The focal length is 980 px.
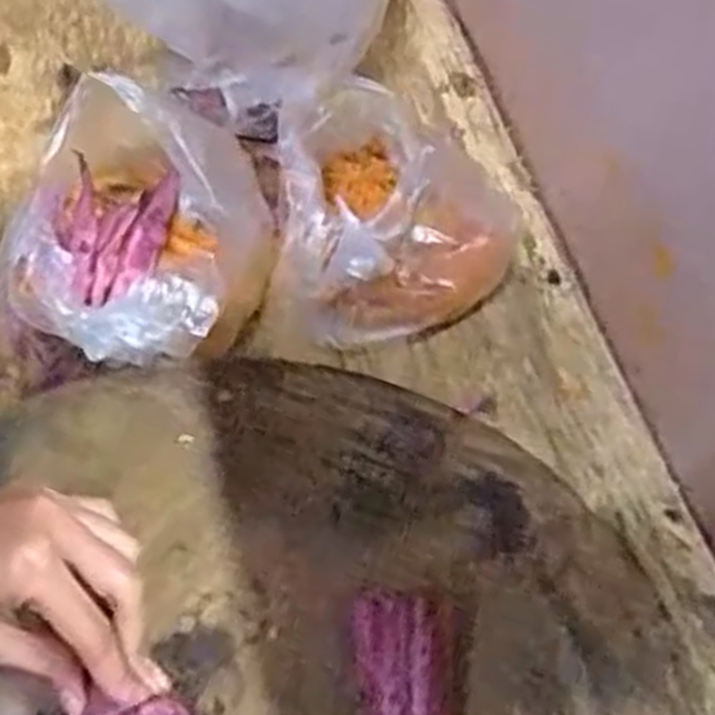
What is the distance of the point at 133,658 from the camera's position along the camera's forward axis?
41.1 cm

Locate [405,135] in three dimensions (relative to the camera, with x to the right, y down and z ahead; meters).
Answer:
(0.028, -0.131, 0.559)

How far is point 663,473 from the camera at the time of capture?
1.748 ft

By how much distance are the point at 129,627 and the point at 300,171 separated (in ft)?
0.815

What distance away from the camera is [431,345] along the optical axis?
1.860ft

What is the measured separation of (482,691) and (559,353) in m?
0.200

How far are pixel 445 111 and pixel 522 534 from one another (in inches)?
11.78

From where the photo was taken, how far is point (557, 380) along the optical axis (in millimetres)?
561

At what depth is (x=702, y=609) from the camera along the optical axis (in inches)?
19.88

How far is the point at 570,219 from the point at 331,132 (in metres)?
0.156

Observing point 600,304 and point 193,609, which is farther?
point 600,304

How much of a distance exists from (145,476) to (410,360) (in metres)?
0.167

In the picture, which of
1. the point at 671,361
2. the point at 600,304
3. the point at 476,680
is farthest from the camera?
the point at 600,304

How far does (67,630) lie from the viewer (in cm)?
39.0

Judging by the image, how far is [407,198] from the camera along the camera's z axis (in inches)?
20.76

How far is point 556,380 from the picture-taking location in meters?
0.561

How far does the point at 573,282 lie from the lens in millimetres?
588

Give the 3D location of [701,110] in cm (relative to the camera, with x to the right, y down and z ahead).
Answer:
(16.3, -11.8, 44.9)

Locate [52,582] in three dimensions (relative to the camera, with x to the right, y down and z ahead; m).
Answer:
(-0.113, 0.080, 0.383)

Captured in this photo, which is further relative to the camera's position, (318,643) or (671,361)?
(671,361)

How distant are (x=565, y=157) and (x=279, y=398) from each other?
23.6cm

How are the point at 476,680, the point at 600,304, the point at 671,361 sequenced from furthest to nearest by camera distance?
the point at 600,304
the point at 671,361
the point at 476,680
